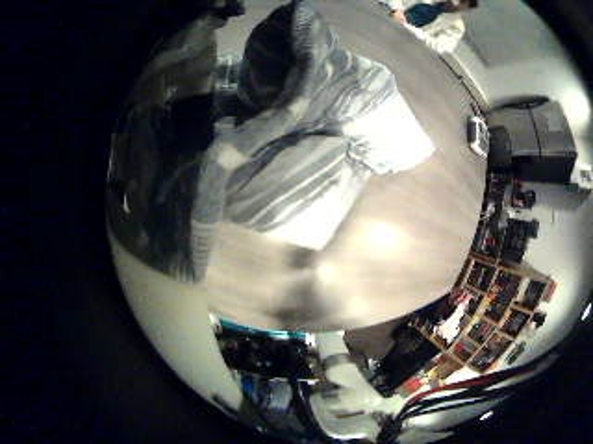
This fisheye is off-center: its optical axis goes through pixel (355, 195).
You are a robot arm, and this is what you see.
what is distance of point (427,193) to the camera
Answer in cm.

~37.5 centimetres

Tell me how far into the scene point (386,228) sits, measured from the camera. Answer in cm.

~32.5 centimetres

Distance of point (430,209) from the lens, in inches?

~15.2 inches

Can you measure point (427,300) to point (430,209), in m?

~0.398 metres

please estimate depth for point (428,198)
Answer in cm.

~38.0 centimetres

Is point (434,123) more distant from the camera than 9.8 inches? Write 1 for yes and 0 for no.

1

